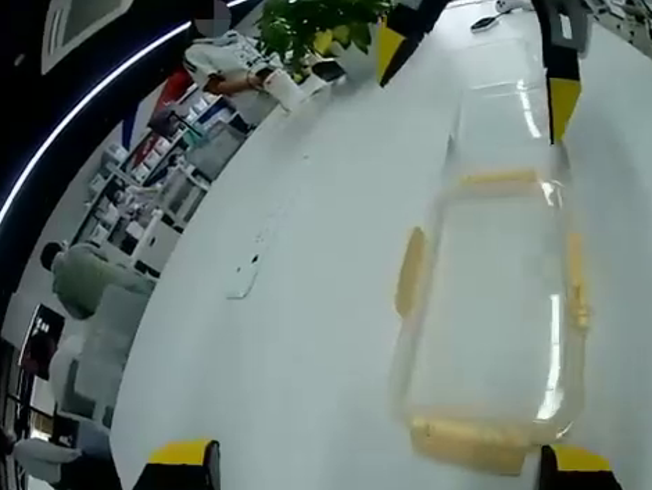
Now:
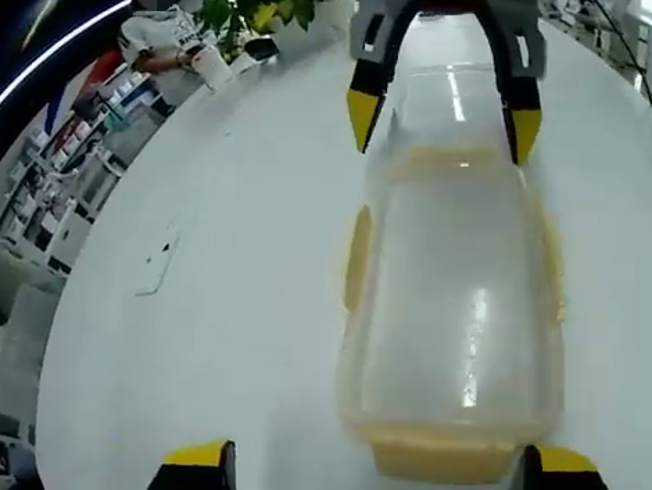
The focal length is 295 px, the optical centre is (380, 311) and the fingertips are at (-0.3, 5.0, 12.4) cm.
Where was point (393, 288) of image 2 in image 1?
[441, 297]
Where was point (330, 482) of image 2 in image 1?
[378, 470]
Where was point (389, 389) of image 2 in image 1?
[432, 387]
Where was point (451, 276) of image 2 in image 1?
[492, 288]
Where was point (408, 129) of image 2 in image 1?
[462, 151]
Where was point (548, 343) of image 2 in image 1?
[573, 349]
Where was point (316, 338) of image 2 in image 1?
[376, 341]
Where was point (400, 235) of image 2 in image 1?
[450, 250]
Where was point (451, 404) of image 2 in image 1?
[484, 402]
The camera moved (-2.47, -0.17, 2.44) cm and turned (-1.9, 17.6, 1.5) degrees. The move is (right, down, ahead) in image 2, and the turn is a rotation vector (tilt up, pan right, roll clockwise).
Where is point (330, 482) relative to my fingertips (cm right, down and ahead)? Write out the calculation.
Same point in image 1: (378, 470)
Lens distortion: too large to triangulate
Estimated depth ~ 13.0 cm
Right of the camera ~ -2.5 cm
Down from the camera ~ 8.7 cm
Offset = (right, down, depth) - fingertips = (-2.5, 8.7, 13.0) - (-0.3, 5.0, 12.4) = (-2.2, 3.7, 0.6) cm
Between the fingers? no
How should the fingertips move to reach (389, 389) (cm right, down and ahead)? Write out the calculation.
Same point in image 1: (432, 387)
Lens distortion: small
Corrected for the turn = (432, 387) rotated by (1.9, -17.6, -1.5) degrees = (342, 376)
Shift in x = 342 - 389 = -47 px
Pixels from centre = 342 - 380 = -38 px
Depth = (focal length * move right - pixels from centre * move ahead) / shift = (295 * (-2.47) - (-38) * 2.44) / (-47) = (-728.65 - (-92.72)) / (-47) = -635.93 / (-47) = 13.5 cm
Right of the camera = (x - centre x) * depth / focal length = (389 - 380) * 13.5 / 295 = 0.4 cm
Down from the camera = (y - centre y) * depth / focal length = (389 - 311) * 13.5 / 295 = 3.6 cm
Offset = (right, down, depth) - fingertips = (0.4, 3.6, 13.5) - (-0.3, 5.0, 12.4) = (0.7, -1.4, 1.1) cm
Between the fingers? maybe
